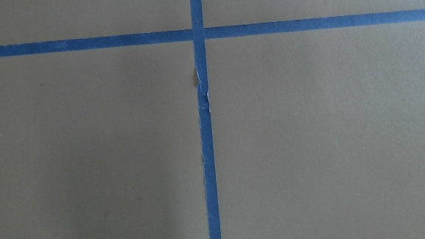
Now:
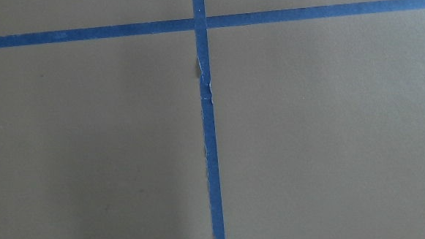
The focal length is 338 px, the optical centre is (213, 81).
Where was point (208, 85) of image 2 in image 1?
[205, 94]
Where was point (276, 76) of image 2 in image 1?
[272, 86]
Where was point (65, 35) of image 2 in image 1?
[65, 45]
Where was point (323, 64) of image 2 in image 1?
[318, 75]
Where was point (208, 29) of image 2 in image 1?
[206, 40]
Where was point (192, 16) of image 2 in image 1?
[191, 27]
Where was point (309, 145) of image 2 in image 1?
[304, 154]
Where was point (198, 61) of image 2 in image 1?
[196, 70]
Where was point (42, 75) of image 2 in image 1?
[42, 84]
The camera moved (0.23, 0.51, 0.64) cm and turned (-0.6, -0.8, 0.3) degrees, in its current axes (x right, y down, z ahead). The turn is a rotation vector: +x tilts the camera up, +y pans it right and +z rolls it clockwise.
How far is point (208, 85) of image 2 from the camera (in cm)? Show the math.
Match in image 1: (205, 94)
Lens distortion: small
Corrected for the turn = (205, 94) rotated by (0.6, 0.8, -0.3) degrees = (210, 90)
Shift in y = 90 - 85 = 5 px, too small to triangulate
Depth by eye ≈ 29.2 cm
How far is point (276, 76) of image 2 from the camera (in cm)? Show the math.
Match in image 1: (272, 86)
Lens distortion: small
Corrected for the turn = (272, 86) rotated by (0.6, 0.8, -0.3) degrees = (277, 82)
Shift in y = 82 - 76 = 6 px, too small to triangulate
Depth by eye ≈ 29.2 cm
